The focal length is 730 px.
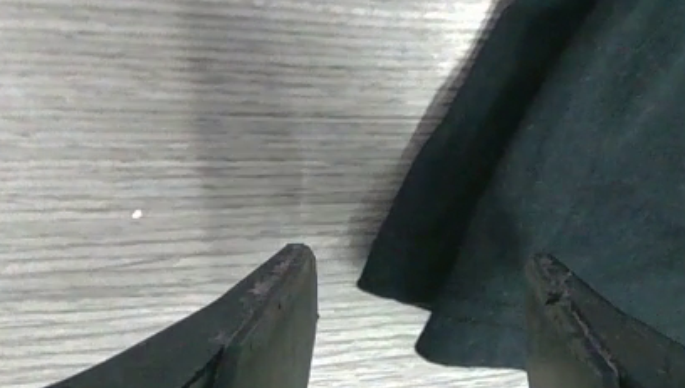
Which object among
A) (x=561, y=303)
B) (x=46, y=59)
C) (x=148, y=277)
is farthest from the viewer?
(x=148, y=277)

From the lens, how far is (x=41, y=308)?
15.7 cm

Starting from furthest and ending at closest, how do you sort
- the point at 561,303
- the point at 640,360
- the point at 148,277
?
the point at 148,277
the point at 561,303
the point at 640,360

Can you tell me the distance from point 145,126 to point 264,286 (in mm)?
45

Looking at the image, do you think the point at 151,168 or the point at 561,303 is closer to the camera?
the point at 561,303

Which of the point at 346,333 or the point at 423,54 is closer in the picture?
the point at 423,54

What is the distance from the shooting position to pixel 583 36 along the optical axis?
0.478 feet

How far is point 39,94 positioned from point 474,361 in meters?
0.112

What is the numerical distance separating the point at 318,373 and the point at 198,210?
2.06 inches

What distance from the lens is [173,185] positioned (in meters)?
0.151

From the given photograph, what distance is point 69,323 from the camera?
0.523 ft

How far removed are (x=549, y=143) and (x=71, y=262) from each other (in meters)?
0.102

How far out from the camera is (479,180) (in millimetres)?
157

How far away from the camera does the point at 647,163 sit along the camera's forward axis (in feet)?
0.535

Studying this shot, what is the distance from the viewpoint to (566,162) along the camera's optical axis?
156 millimetres

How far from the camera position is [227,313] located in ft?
0.354

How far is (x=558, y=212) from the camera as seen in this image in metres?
0.162

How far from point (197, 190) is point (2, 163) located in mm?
35

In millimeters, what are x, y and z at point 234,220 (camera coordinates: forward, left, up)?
(157, 22, -6)

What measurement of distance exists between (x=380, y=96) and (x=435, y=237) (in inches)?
1.35

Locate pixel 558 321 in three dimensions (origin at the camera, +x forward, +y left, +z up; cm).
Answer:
(10.1, -3.1, -1.8)

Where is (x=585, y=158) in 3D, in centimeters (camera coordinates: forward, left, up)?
(15.8, -5.5, 0.8)
